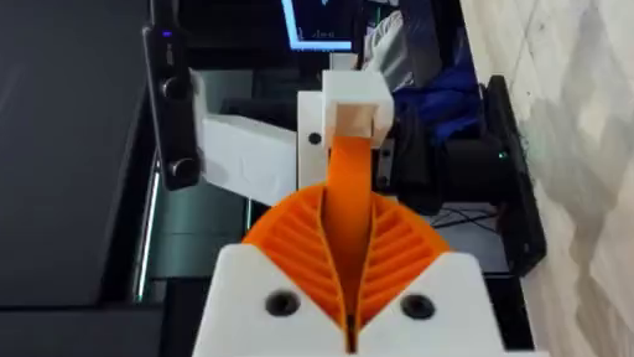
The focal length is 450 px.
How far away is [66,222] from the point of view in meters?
2.47

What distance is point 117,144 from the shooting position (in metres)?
2.65

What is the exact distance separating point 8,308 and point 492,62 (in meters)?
2.62

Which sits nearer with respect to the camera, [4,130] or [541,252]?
[541,252]

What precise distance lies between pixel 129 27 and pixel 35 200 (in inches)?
47.24

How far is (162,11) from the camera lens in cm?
31.5

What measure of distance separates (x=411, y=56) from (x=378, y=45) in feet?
1.75

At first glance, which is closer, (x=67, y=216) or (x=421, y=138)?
(x=421, y=138)

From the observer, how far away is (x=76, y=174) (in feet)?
8.45

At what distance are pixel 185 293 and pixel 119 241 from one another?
0.82m

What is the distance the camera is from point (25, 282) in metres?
2.35

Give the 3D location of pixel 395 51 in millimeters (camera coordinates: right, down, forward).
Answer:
(258, -416, 1478)

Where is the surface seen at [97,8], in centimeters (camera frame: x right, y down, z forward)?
(-140.9, -109.5, 298.3)

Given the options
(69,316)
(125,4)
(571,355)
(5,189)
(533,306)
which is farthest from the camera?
(125,4)

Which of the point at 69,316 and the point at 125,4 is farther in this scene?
the point at 125,4

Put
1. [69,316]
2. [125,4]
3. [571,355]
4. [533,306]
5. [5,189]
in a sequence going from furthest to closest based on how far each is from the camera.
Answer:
[125,4], [5,189], [69,316], [533,306], [571,355]

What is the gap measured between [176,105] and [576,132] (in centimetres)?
29.2

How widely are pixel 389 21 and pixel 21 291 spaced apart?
2206mm

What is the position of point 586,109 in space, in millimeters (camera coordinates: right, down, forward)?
(187, -48, 307)

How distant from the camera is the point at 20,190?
8.327 ft

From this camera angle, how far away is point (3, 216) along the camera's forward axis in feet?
8.16

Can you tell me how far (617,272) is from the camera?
273 mm

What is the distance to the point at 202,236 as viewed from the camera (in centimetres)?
335.8
